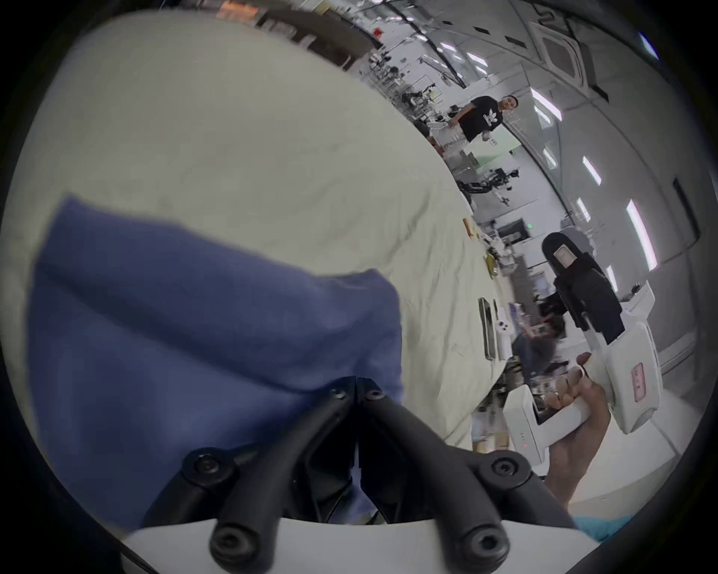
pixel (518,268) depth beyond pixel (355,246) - 250.2cm.
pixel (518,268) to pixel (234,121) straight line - 368.1cm.
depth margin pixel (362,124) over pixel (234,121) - 20.9cm.
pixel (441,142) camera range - 207.1cm.
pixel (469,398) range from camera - 32.9cm.
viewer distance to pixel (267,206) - 15.5cm.
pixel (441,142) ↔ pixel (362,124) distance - 244.8cm.
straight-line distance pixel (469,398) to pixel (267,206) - 43.3cm.
